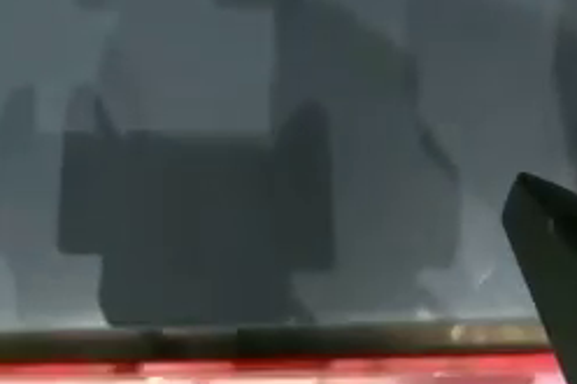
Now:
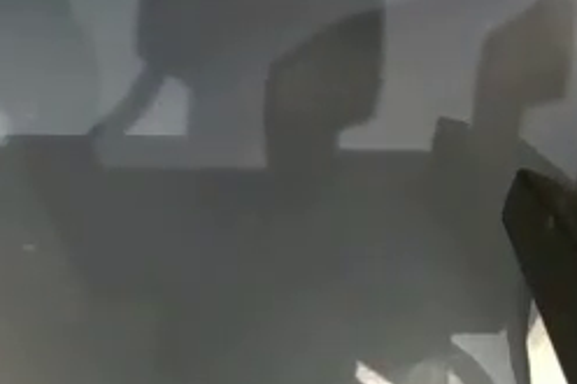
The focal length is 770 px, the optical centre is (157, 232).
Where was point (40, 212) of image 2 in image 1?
[276, 53]
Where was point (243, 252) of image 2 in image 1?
[424, 98]
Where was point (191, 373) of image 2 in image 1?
[374, 186]
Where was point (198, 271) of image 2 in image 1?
[389, 108]
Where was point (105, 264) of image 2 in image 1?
[319, 96]
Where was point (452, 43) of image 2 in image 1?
out of view
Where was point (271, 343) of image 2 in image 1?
[438, 169]
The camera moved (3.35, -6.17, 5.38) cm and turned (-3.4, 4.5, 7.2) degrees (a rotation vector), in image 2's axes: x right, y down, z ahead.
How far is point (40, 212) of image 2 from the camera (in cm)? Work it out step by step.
Match in image 1: (276, 53)
Lens distortion: small
With the camera's turn undone = (276, 53) rotated by (3.4, -4.5, -7.2) degrees = (190, -4)
Shift in y = -4 - 212 = -216 px
Pixels from centre = -4 - 232 = -236 px
Depth = (focal length * move down - pixels from centre * move ahead) / shift = (770 * (-6.17) - (-236) * 5.38) / (-216) = (-4750.9 - (-1269.68)) / (-216) = -3481.22 / (-216) = 16.1 cm
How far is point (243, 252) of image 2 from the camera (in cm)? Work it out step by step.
Match in image 1: (424, 98)
Lens distortion: small
With the camera's turn undone = (424, 98) rotated by (3.4, -4.5, -7.2) degrees = (340, 26)
Shift in y = 26 - 252 = -226 px
Pixels from centre = 26 - 232 = -206 px
Depth = (focal length * move down - pixels from centre * move ahead) / shift = (770 * (-6.17) - (-206) * 5.38) / (-226) = (-4750.9 - (-1108.28)) / (-226) = -3642.62 / (-226) = 16.1 cm
